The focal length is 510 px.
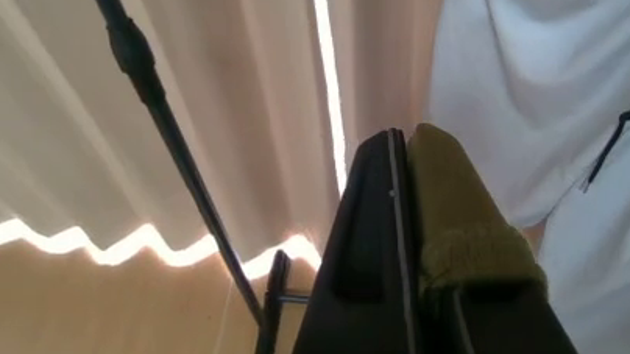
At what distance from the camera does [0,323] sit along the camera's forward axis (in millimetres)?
1278

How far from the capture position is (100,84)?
0.826 meters

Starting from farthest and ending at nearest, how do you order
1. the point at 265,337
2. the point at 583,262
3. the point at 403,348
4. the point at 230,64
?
1. the point at 265,337
2. the point at 230,64
3. the point at 583,262
4. the point at 403,348

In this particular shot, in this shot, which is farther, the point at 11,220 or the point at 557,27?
the point at 11,220

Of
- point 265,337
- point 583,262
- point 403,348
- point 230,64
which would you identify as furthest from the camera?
point 265,337

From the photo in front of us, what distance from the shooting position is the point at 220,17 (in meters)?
0.723

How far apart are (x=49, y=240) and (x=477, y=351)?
1.481m

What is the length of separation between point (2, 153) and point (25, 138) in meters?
0.060

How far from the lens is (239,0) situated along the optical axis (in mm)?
715

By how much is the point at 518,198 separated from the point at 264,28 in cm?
41.8

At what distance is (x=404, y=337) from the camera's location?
0.076m

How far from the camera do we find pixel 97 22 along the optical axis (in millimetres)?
744

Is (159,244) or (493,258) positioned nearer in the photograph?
(493,258)

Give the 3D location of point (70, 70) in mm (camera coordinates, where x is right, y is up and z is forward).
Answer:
(-358, 157, 789)

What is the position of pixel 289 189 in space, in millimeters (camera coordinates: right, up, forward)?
(-56, -26, 1103)

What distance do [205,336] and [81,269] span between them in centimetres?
37.8

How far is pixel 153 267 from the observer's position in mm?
1319

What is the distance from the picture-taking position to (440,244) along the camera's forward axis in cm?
8.7

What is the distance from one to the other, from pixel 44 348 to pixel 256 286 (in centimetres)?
49.0

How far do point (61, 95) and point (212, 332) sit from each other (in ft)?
2.038

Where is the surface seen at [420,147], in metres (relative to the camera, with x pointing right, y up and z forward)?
(0.024, 0.007, 0.118)

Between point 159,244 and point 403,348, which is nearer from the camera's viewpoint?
point 403,348

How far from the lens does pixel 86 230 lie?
4.159 feet
